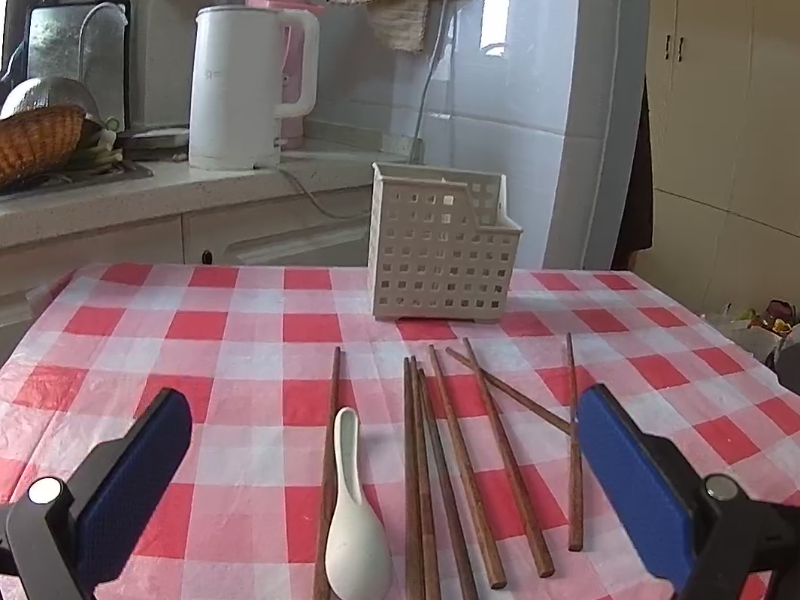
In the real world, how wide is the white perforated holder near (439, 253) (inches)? About 5.9 inches
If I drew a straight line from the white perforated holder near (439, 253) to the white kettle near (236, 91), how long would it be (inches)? About 15.6 inches
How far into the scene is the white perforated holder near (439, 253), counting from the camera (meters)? About 0.451 meters
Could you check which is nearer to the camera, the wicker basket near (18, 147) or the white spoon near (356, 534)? The white spoon
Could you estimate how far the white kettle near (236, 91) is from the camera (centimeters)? About 61.9 centimeters
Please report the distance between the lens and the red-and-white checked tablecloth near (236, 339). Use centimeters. About 40.9 centimeters
